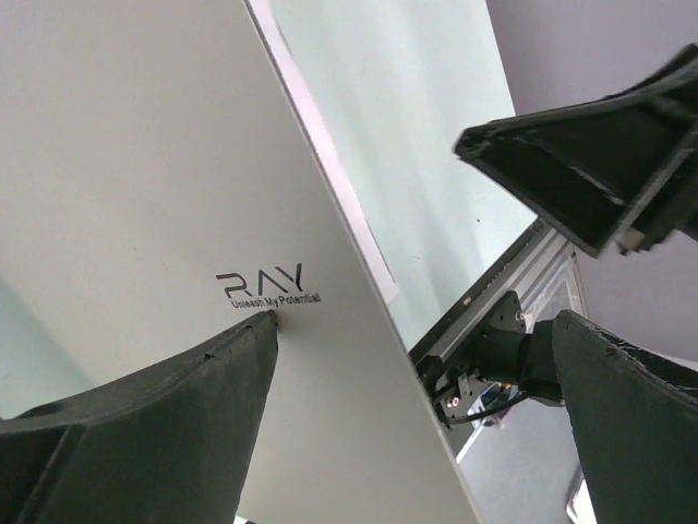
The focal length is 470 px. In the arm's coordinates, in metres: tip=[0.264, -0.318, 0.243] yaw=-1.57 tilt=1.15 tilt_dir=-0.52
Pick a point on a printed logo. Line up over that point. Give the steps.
Printed logo: pixel (265, 286)
Spot straight below the gripper: (150, 304)
Offset right in the image ≈ -0.034 m, after correcting for the viewing angle (in raw pixels, the point is right of the landing spot)
Offset up in the image ≈ 0.011 m
Image right, in the arm's axes = (cos(yaw), sin(yaw)) = (cos(-1.57), sin(-1.57)) = (0.001, -1.000)
Image up, in the arm's axes = (-sin(yaw), cos(yaw)) = (1.000, 0.001)
Move = offset right × image right + offset up × image up = -0.034 × (0.001, -1.000) + 0.011 × (1.000, 0.001) = (0.011, 0.034) m
New position = tip + move = (0.264, -0.318) + (0.011, 0.034) = (0.275, -0.284) m
Length of the move = √(0.011² + 0.034²) = 0.036 m
Already lined up (within 0.02 m)? 0.036 ≥ 0.02, so no
